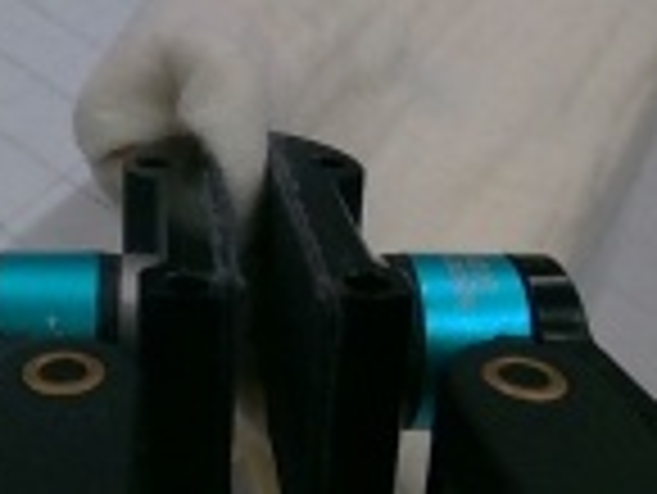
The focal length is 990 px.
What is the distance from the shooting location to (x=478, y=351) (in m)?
0.077

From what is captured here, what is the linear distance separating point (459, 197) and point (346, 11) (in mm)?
44

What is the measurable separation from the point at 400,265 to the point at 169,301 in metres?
0.022

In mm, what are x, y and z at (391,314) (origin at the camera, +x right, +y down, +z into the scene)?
(5, 5, 84)

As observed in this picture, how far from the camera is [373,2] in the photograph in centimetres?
20.3

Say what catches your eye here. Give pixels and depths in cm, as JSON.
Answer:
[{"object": "towel", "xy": [509, 15], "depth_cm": 22.2}]

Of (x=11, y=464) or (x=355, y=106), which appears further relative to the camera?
(x=355, y=106)

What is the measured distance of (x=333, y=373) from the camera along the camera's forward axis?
0.279ft

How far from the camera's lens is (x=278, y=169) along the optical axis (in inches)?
4.45

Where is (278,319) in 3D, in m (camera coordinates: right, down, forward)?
(-0.005, 0.007, 0.098)

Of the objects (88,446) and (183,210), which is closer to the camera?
(88,446)

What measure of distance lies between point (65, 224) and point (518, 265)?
0.122 metres

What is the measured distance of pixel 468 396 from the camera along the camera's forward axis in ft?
0.239

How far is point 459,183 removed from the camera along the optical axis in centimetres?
18.7

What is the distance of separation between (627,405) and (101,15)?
0.193 meters

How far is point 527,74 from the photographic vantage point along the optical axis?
0.212 meters

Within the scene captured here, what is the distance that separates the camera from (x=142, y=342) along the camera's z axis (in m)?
0.082
